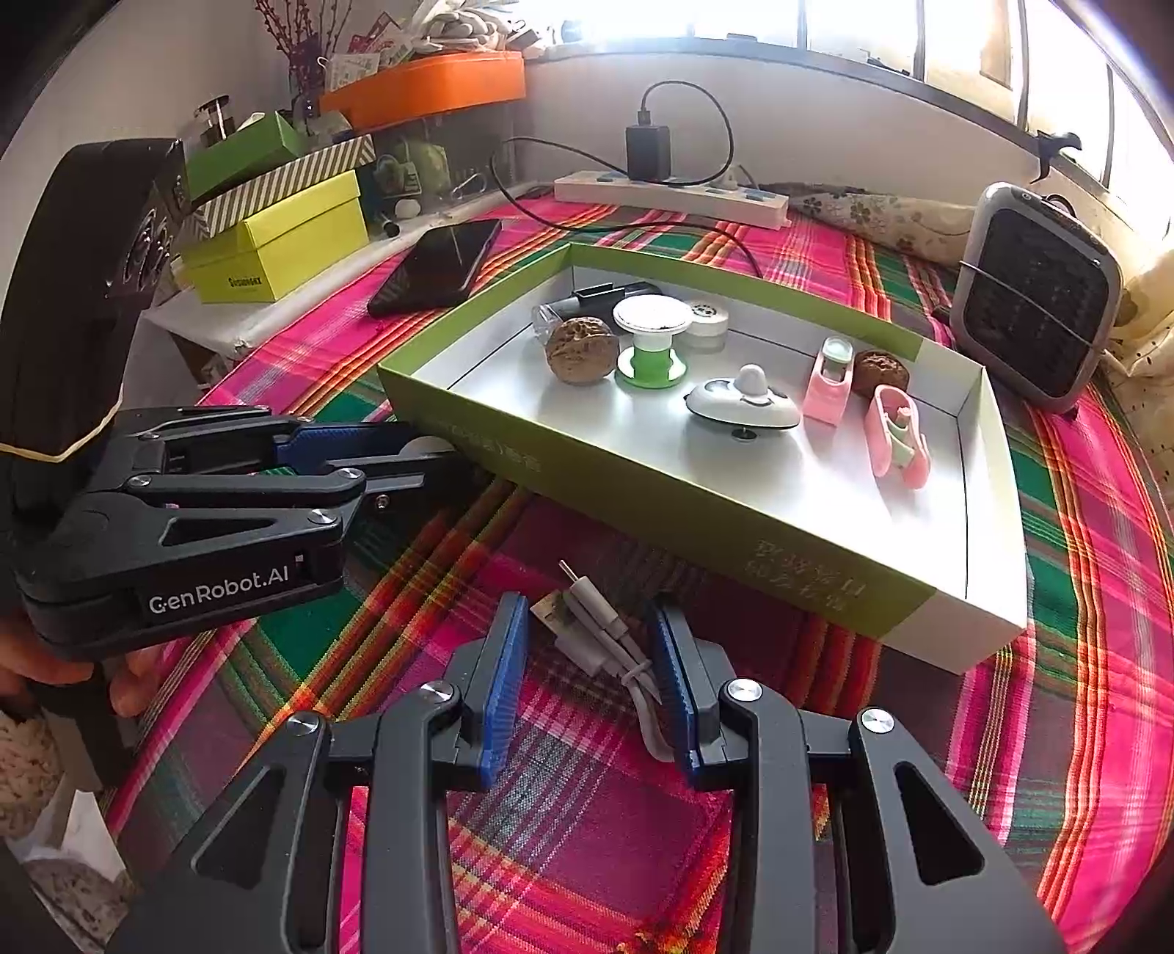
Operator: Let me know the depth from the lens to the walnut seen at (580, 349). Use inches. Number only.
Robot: 7.2
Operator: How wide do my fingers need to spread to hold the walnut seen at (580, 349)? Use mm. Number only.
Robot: 30
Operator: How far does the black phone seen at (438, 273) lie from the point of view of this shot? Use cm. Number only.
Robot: 29.2
